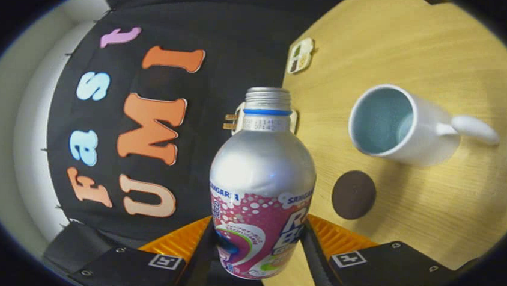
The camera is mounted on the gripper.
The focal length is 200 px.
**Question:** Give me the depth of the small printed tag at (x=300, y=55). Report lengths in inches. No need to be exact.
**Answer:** 19 in

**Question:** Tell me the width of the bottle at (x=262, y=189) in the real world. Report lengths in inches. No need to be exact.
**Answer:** 2 in

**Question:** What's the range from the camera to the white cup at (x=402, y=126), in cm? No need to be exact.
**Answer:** 17 cm

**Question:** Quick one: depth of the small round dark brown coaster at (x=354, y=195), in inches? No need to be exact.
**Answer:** 11 in

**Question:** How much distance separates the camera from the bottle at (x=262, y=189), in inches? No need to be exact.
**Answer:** 4 in

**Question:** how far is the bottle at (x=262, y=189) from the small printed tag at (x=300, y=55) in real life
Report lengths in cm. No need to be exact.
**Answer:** 52 cm

